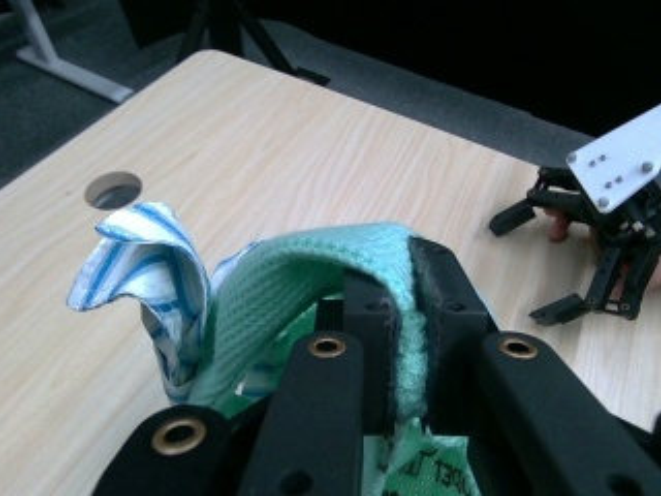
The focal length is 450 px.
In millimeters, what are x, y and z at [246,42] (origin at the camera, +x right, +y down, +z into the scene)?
(-332, -820, 1804)

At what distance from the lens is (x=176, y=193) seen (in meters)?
0.43

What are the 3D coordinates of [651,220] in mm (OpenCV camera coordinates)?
(214, -19, 286)

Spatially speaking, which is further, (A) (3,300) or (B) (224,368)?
(A) (3,300)

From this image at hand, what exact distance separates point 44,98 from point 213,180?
147.5 centimetres

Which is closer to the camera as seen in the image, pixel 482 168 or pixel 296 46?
pixel 482 168

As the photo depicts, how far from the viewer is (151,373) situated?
0.32 metres

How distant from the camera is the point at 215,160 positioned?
1.504ft

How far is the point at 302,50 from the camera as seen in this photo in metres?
1.76

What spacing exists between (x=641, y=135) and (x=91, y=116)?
1621 mm

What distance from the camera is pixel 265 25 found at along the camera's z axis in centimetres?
186.1

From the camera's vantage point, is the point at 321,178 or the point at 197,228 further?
the point at 321,178

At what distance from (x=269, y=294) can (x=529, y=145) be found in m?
1.57

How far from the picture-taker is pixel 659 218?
0.959 feet

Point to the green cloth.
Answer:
(317, 277)

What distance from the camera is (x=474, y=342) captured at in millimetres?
77

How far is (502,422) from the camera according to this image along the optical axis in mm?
60

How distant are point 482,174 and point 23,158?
1.43 meters
